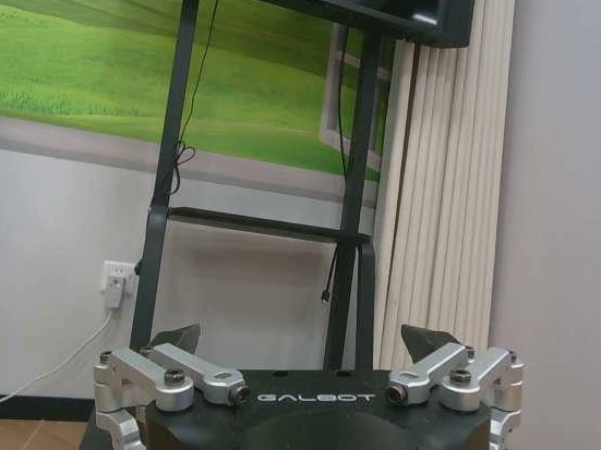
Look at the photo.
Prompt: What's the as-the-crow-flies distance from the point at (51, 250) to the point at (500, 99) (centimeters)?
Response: 135.0 cm

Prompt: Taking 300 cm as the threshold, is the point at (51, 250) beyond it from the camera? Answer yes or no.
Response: no

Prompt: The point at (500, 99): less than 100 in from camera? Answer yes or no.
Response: yes

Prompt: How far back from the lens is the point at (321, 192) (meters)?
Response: 1.303 m

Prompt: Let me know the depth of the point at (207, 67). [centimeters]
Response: 121.6 cm

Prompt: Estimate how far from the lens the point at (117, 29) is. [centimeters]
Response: 115.0 cm

